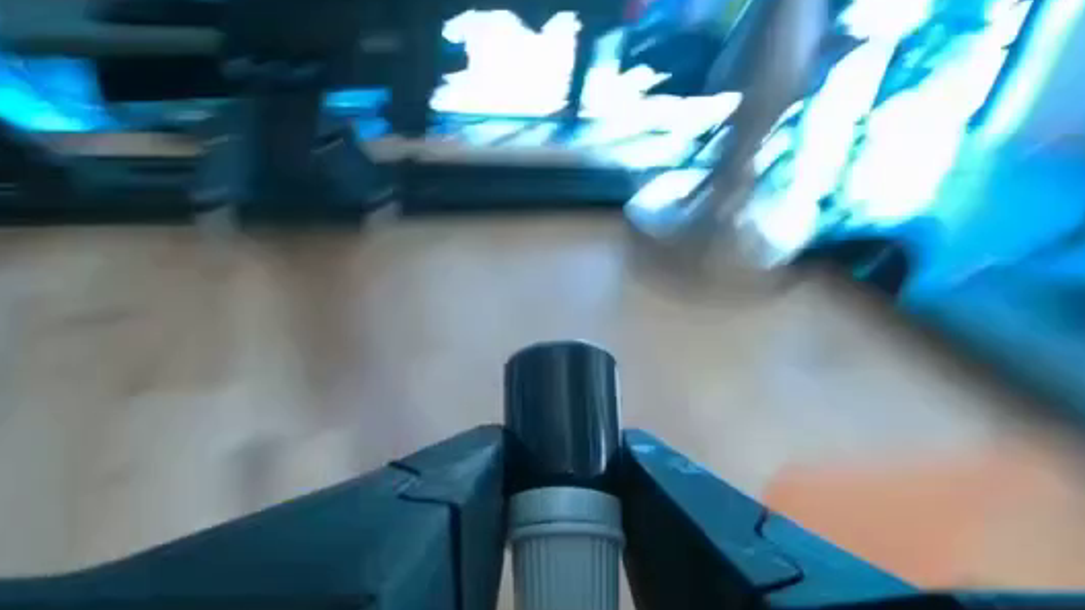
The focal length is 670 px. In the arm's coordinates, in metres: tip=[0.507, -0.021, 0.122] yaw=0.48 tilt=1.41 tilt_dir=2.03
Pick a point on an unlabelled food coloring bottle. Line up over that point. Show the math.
Unlabelled food coloring bottle: pixel (562, 452)
Spot straight below the gripper: (568, 456)
Offset right in the image: about -0.002 m
Offset up in the image: about -0.009 m
Image right, in the arm's axes = (cos(yaw), sin(yaw)) = (cos(0.48), sin(0.48)) = (0.887, 0.462)
Image up, in the arm's axes = (-sin(yaw), cos(yaw)) = (-0.462, 0.887)
Move = offset right * image right + offset up * image up = -0.002 * (0.887, 0.462) + (-0.009) * (-0.462, 0.887) = (0.002, -0.009) m
Goal = tip + move = (0.507, -0.021) + (0.002, -0.009) = (0.509, -0.030) m
Distance to move = sqrt(0.002^2 + (-0.009)^2) = 0.009 m
Already lined up (within 0.02 m)? 0.009 < 0.02, so yes
